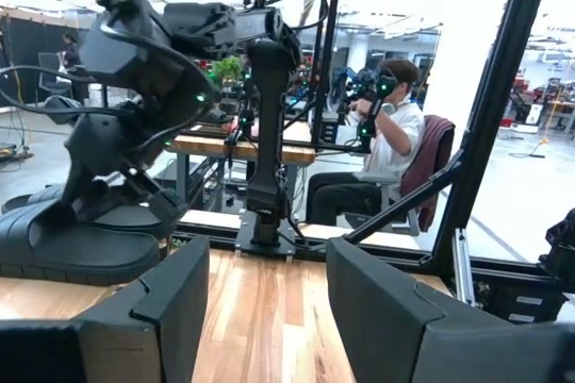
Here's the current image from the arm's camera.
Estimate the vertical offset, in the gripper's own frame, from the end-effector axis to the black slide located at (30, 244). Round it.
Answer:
down: 5 in
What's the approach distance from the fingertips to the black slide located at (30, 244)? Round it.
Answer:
9 in
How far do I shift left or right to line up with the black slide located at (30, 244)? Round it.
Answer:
left: 9 in
